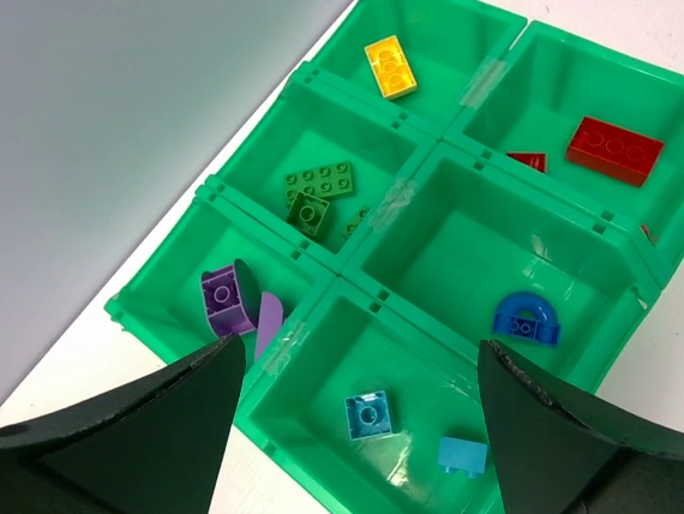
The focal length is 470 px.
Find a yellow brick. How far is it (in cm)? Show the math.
Pixel: (391, 66)
Edge pixels: (373, 75), (408, 61)
Apparent size = sqrt((408 - 373)^2 + (75 - 61)^2) = 38 px
Real size: about 3.4 cm
Distance from the camera = focal length * real size / apparent size = 470 * 3.4 / 38 = 42.1 cm
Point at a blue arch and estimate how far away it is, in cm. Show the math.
Pixel: (526, 320)
Edge pixels: (495, 309), (557, 323)
Apparent size = sqrt((557 - 495)^2 + (323 - 309)^2) = 64 px
Real size: about 4.6 cm
Distance from the camera = focal length * real size / apparent size = 470 * 4.6 / 64 = 33.8 cm
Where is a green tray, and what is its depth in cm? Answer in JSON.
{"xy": [427, 144], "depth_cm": 33.6}
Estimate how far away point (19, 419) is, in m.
0.432
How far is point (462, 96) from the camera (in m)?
0.341
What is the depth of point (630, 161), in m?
0.359
